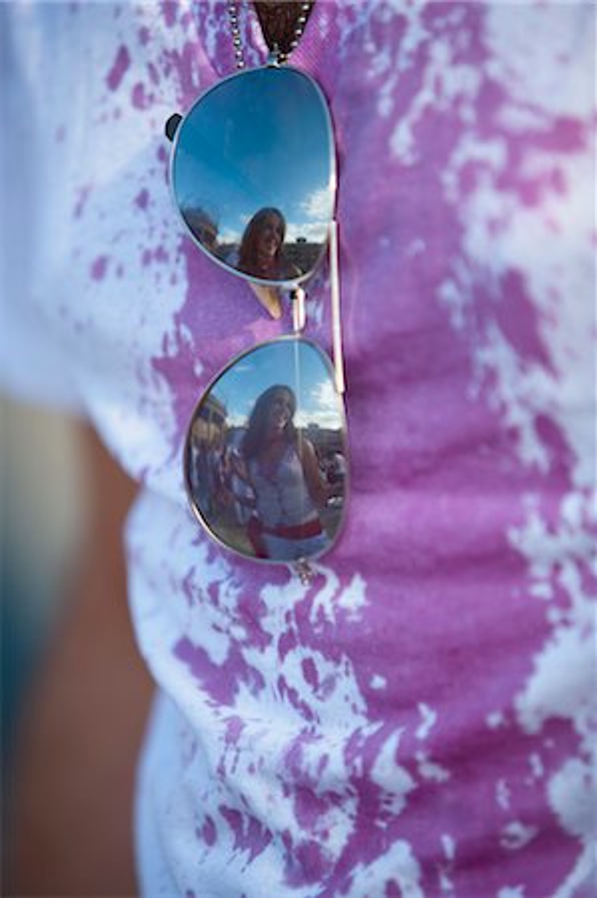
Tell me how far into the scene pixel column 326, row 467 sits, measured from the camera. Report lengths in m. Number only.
0.486

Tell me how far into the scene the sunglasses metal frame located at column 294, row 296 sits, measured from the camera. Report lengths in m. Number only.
0.494

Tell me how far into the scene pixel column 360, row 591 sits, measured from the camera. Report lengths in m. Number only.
0.493

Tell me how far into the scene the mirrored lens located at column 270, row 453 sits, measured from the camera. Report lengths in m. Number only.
0.495

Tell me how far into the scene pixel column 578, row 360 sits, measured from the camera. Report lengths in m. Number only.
0.453

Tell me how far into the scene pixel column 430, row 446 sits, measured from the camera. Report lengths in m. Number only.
0.475

